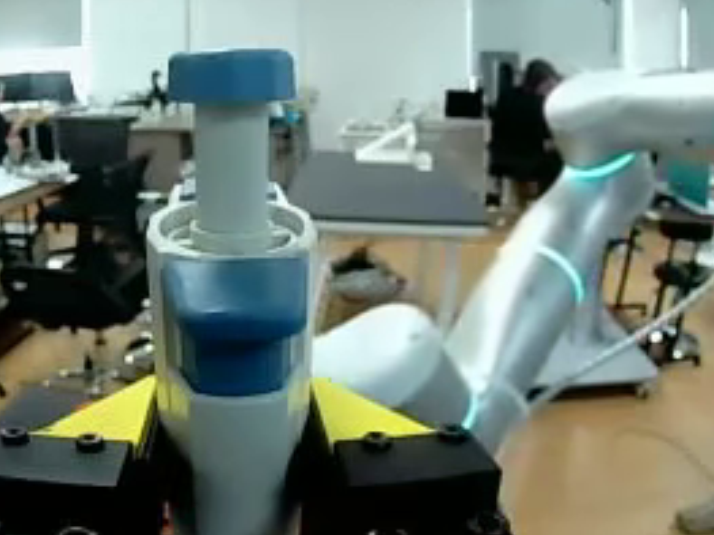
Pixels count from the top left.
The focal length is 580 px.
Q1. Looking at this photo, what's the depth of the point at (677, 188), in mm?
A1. 2356 millimetres

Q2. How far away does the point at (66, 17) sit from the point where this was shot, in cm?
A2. 456.7 centimetres

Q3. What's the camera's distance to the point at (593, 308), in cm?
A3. 245.3 centimetres

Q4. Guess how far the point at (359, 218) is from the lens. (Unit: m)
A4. 1.830 metres

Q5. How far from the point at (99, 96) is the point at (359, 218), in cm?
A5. 416.5 centimetres

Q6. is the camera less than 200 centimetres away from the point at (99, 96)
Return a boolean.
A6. false

